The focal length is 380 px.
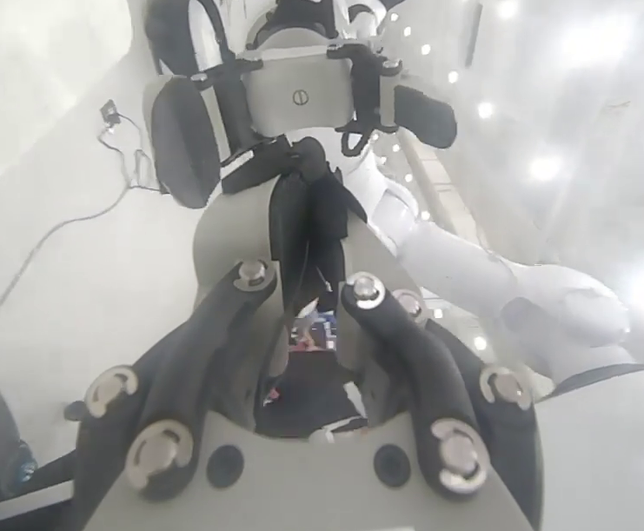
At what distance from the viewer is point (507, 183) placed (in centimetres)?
534.1

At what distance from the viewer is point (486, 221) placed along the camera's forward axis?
5.650m

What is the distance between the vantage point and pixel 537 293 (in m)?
0.509

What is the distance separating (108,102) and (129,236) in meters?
0.597

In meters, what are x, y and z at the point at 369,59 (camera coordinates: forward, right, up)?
(0.177, 0.024, 0.104)

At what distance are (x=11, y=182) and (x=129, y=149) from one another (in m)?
0.713

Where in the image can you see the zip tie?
[304,260]

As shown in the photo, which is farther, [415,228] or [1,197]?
[1,197]

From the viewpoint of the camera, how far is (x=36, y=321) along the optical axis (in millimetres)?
1231

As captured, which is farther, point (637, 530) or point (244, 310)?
point (637, 530)

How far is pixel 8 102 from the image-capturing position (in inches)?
10.14

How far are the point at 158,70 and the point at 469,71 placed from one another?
4.978 metres

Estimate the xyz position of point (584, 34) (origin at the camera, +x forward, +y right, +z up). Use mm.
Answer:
(3799, 2848, 2511)

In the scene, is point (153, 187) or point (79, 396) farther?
point (153, 187)

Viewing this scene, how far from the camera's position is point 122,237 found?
1.696 meters

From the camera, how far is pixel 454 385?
77 millimetres

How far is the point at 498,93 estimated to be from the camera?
5.021m

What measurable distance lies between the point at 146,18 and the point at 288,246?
2382 mm
